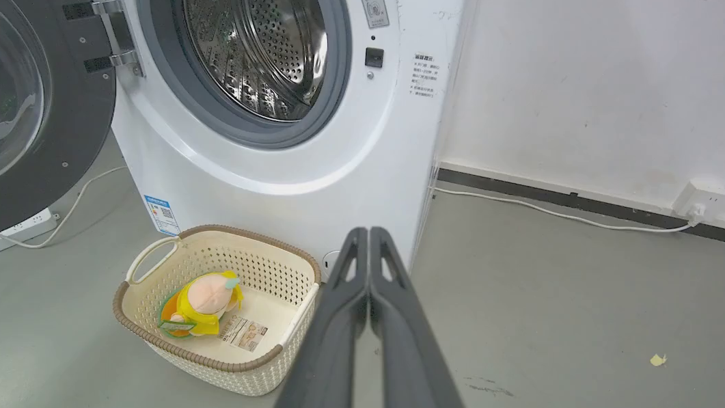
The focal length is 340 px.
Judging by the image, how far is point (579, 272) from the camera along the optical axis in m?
0.798

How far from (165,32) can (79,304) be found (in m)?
0.568

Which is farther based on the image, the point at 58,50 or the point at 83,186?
the point at 83,186

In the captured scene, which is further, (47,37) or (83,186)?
(83,186)

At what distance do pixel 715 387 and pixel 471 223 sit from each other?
577 millimetres

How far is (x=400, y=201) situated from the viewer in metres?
0.513

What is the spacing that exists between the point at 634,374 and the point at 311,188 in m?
0.684

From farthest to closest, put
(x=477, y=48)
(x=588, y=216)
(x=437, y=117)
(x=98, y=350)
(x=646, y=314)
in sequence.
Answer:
1. (x=588, y=216)
2. (x=477, y=48)
3. (x=646, y=314)
4. (x=98, y=350)
5. (x=437, y=117)

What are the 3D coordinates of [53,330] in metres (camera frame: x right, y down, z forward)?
(-0.599, 0.244, 0.614)

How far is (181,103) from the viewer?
0.570m

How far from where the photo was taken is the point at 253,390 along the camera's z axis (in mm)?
503

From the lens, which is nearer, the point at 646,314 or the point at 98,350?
the point at 98,350

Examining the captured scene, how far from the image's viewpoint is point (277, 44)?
81.8cm

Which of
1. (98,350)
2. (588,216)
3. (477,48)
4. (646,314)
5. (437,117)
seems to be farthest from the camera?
(588,216)

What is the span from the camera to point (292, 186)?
1.901ft

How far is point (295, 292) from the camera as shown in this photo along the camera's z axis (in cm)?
64.9

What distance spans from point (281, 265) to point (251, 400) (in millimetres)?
233

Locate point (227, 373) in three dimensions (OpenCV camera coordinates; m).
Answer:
(-0.184, 0.231, 0.444)

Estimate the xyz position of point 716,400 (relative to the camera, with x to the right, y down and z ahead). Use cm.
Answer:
(63.8, 35.3, 55.3)

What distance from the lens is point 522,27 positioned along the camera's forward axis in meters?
0.787

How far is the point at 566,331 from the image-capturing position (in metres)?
0.665

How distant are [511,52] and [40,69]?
0.906 m

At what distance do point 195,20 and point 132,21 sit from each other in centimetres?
10.0
